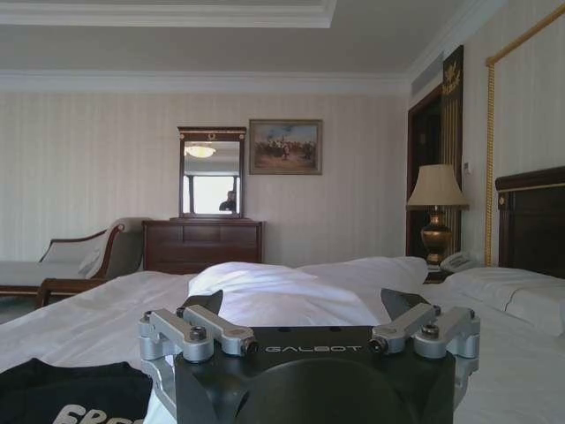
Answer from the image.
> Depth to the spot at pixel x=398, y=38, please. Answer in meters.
2.888 meters
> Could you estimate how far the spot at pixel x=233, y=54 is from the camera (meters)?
3.188 meters
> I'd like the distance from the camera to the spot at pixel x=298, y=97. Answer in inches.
143.7 inches
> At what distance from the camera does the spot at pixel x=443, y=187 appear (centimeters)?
233.3 centimeters
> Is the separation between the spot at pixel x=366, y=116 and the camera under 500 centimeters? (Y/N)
Y
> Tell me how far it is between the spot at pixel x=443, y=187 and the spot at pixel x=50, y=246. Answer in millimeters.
3714 millimeters
